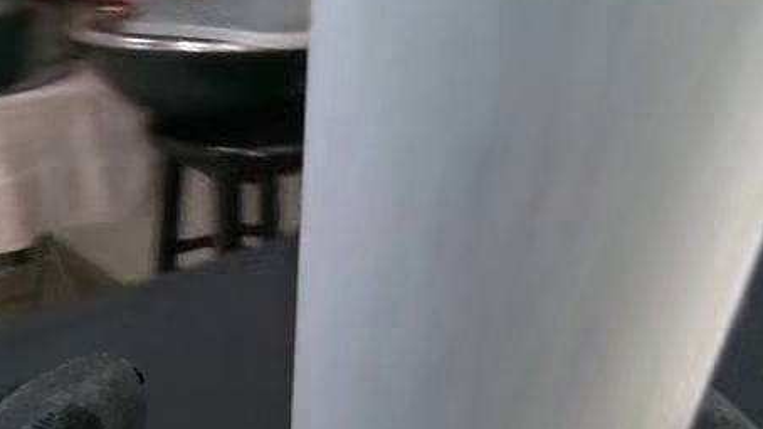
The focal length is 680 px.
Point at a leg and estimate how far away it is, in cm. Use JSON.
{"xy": [538, 283], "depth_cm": 4.7}
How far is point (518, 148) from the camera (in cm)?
4.3
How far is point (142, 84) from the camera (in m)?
0.785
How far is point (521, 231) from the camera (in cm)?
4.6
